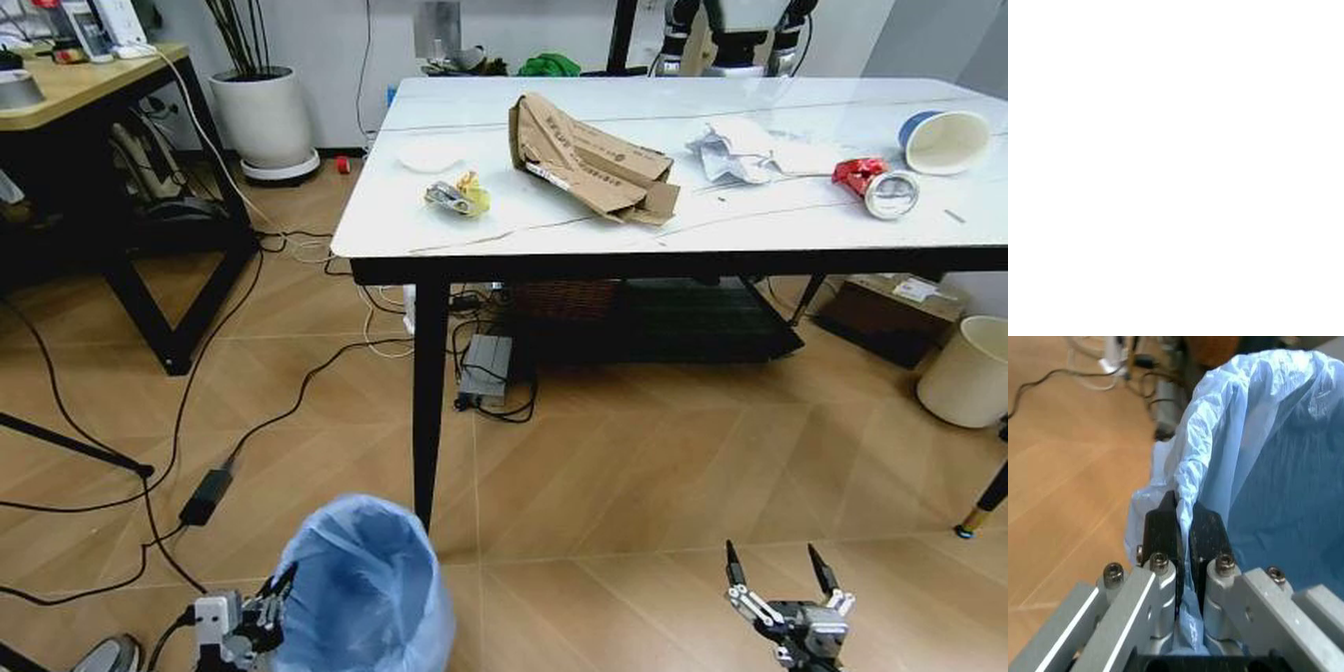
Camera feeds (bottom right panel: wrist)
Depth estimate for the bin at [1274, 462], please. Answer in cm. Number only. 18.2
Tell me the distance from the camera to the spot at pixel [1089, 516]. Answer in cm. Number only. 55.4
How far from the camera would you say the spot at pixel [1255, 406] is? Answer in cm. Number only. 14.8
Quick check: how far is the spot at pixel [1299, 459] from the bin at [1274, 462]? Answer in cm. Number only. 1.8
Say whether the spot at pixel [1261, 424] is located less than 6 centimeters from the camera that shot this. No.
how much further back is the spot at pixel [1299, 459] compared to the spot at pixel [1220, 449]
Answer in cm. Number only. 3.5
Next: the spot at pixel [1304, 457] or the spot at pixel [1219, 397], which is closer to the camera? spot at pixel [1219, 397]
